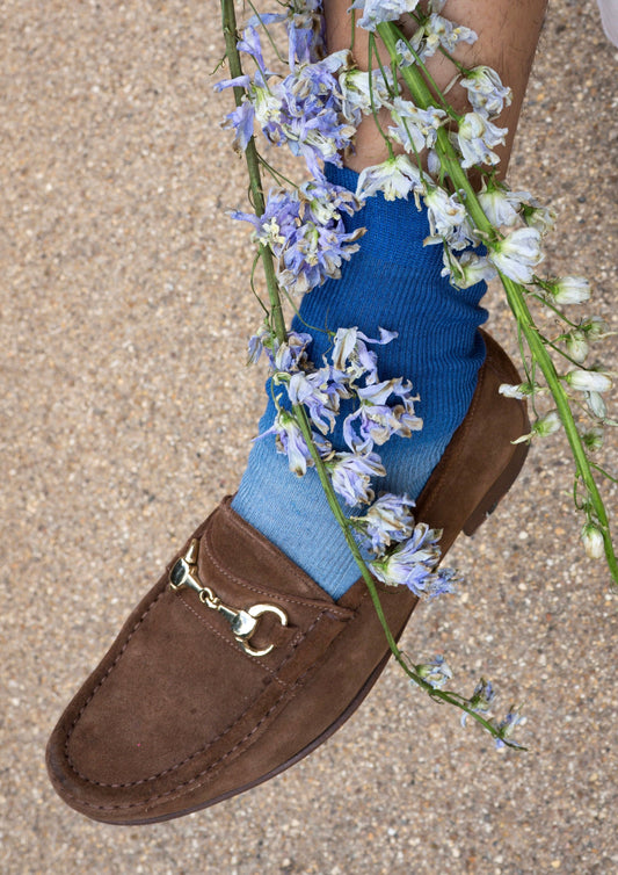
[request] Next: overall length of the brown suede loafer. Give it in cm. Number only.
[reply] 28.8
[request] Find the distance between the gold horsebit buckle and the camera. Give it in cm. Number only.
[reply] 59.2
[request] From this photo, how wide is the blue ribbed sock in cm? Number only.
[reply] 8.4
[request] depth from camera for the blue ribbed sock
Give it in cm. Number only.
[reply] 54.8
